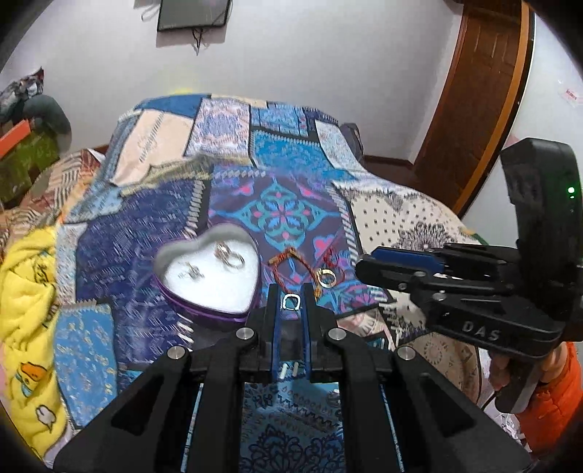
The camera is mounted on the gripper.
- Is point (364, 117) nearer the camera than point (259, 87) is? Answer yes or no.
- No
- State how much farther from the camera point (187, 56) is than point (211, 304).
- 72.2 cm
- How far from the camera would you say point (352, 256) is?
- 28.0 cm
- Let me know the depth of point (300, 360).
- 16.4 cm
- For this image, determine the depth of point (422, 169).
- 186.8 cm
- Estimate how far point (300, 360) lies from point (259, 87) in the physical scene.
- 148.3 cm
- What's the distance between point (211, 304) and point (364, 117)?
- 185.0 cm
- How far would I have to move to get from point (422, 169) to point (187, 56) in a straight line?
- 216.7 cm
